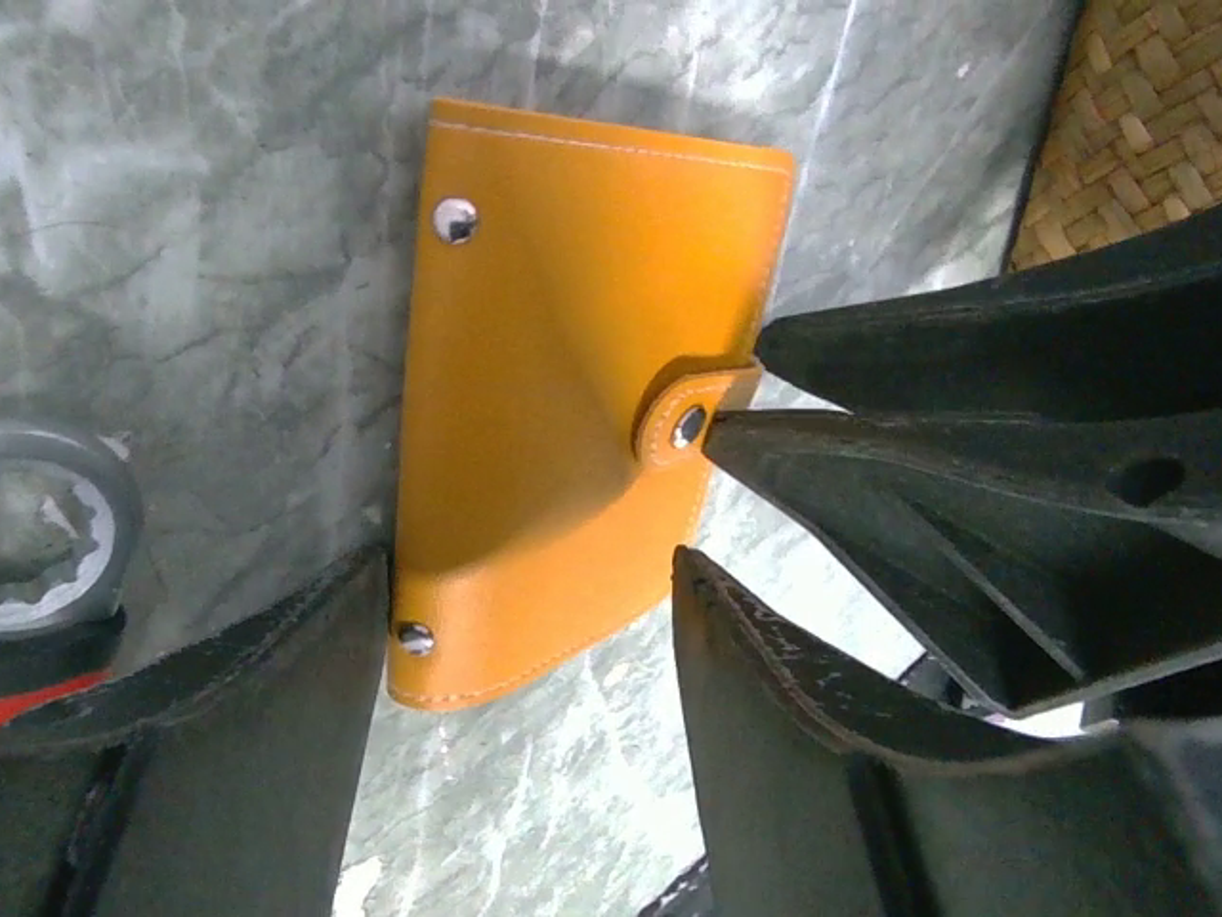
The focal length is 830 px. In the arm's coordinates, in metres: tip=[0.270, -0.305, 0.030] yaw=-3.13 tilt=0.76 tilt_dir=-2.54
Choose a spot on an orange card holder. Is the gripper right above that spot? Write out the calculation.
Orange card holder: at (600, 228)
Where the gripper would land: (518, 553)
Error right in the image ~ 0.018 m
Error up in the image ~ 0.056 m
Image right, in the arm's axes = (cos(yaw), sin(yaw)) = (cos(-3.13), sin(-3.13)) = (-1.000, -0.012)
Image up, in the arm's axes = (-sin(yaw), cos(yaw)) = (0.012, -1.000)
Move = error right * image right + error up * image up = 0.018 * (-1.000, -0.012) + 0.056 * (0.012, -1.000) = (-0.017, -0.056) m
Goal = tip + move = (0.270, -0.305) + (-0.017, -0.056) = (0.253, -0.361) m
Distance to move = sqrt((-0.017)**2 + (-0.056)**2) = 0.059 m
Lined up (within 0.02 m)? 0.059 >= 0.02, so no
